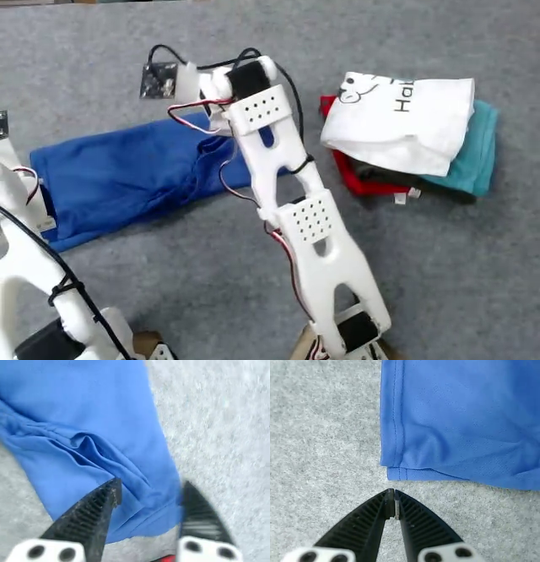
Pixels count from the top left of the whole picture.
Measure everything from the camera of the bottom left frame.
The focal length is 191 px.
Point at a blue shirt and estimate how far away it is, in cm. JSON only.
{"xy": [84, 436], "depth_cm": 16.7}
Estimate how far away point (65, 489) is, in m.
0.163
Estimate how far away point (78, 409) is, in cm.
16.0
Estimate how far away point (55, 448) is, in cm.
15.4
